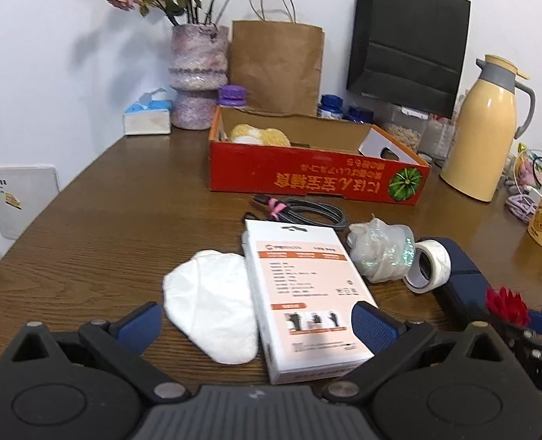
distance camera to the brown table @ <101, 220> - 31.3 cm.
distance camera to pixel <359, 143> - 62.1 cm.
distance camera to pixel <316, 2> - 57.8 cm.
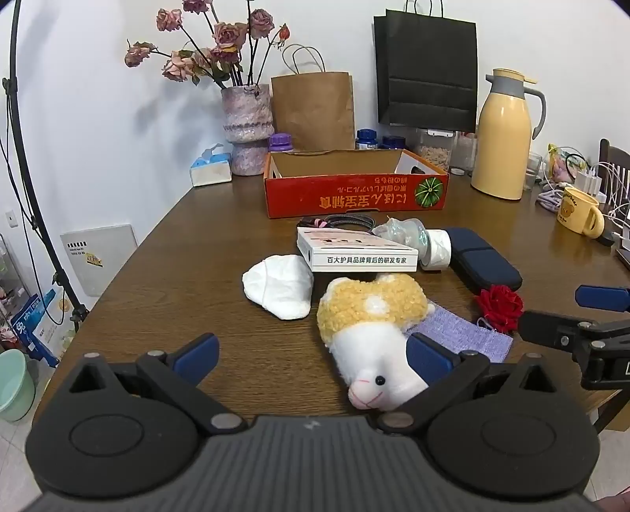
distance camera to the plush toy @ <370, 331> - 20.8 cm.
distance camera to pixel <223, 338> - 27.4 cm.
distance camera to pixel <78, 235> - 92.5 cm.
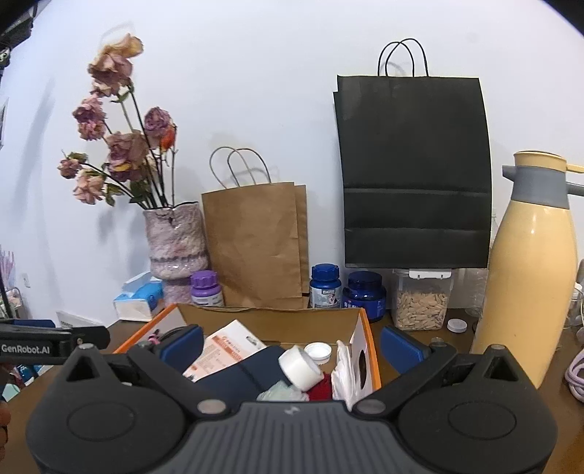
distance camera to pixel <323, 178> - 52.8 cm.
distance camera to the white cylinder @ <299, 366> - 27.3 cm.
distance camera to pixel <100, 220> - 69.7 cm.
